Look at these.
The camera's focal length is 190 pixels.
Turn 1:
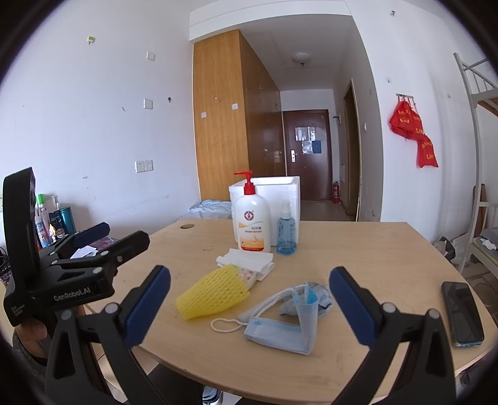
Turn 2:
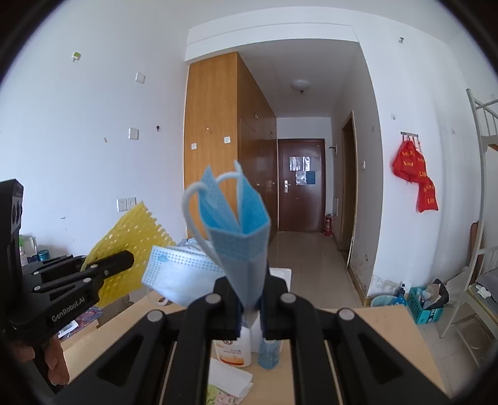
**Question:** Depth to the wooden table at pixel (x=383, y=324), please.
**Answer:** 15 in

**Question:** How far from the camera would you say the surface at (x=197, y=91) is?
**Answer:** 66 in

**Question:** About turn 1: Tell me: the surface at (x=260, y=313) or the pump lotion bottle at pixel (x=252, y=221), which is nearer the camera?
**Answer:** the surface at (x=260, y=313)

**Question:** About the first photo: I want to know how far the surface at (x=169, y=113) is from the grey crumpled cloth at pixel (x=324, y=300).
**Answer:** 72 in

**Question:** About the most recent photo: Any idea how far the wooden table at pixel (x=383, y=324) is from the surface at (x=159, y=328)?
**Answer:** 24 in

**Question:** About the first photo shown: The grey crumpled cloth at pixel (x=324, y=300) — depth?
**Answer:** 9 in

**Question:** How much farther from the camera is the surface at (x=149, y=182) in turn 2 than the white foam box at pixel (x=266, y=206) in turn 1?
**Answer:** 38 in

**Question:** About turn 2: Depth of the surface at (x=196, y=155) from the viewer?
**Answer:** 70 in

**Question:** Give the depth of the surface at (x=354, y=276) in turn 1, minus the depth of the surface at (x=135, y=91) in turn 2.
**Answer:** -29 in

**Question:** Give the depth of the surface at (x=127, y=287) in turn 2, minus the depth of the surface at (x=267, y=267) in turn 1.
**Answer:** -9 in

